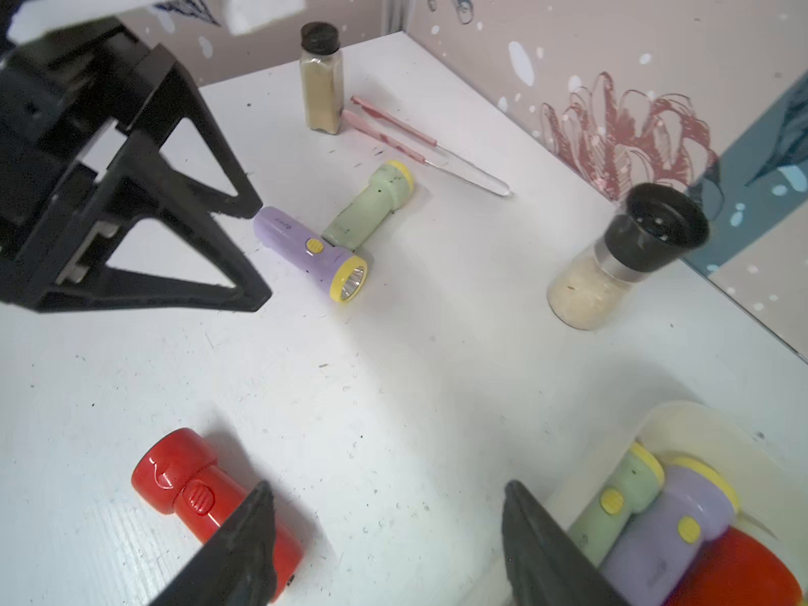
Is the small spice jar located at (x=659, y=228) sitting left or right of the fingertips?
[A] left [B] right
B
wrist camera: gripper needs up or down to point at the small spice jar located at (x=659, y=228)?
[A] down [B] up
B
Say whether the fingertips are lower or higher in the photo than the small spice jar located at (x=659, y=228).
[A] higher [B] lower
B
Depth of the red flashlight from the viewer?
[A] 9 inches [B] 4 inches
A
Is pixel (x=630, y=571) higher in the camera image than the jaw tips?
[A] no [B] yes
A
